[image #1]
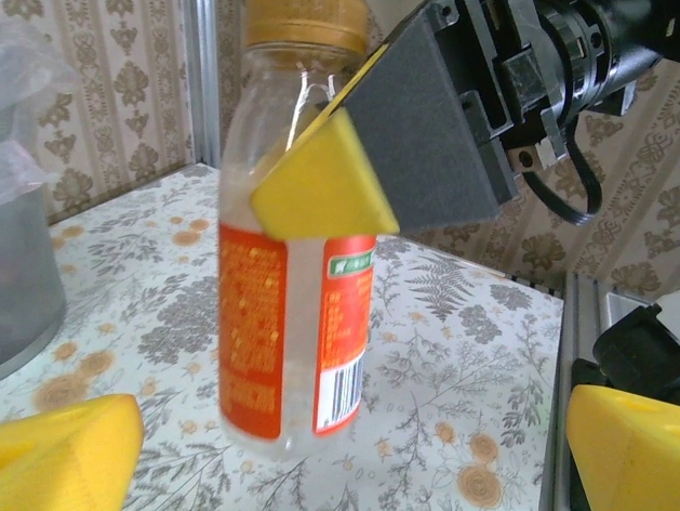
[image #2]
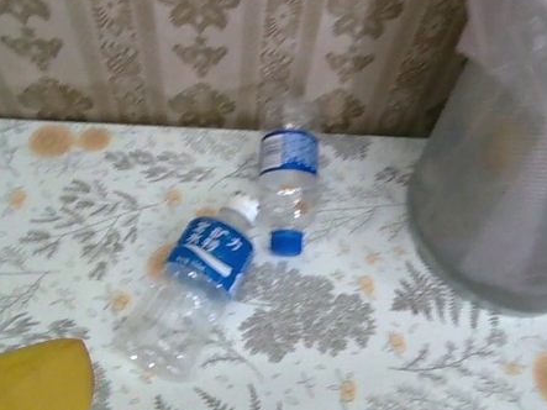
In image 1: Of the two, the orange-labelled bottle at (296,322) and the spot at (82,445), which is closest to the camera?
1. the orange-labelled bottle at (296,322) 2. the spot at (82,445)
2.
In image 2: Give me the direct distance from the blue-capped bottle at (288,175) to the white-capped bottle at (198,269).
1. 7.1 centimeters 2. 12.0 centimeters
2.
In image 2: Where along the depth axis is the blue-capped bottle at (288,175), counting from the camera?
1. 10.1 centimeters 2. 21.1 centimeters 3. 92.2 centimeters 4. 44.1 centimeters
4.
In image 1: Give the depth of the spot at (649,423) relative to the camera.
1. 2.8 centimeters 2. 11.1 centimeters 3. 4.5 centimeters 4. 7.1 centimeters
4.
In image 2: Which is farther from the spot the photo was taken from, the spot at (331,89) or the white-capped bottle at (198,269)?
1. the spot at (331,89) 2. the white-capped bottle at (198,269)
1.
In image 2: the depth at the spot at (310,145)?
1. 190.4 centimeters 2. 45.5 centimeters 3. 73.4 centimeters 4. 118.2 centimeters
2.
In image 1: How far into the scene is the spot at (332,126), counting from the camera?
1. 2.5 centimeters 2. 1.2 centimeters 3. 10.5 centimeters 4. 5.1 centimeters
3.
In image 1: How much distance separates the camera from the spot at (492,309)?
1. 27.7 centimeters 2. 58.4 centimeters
2.
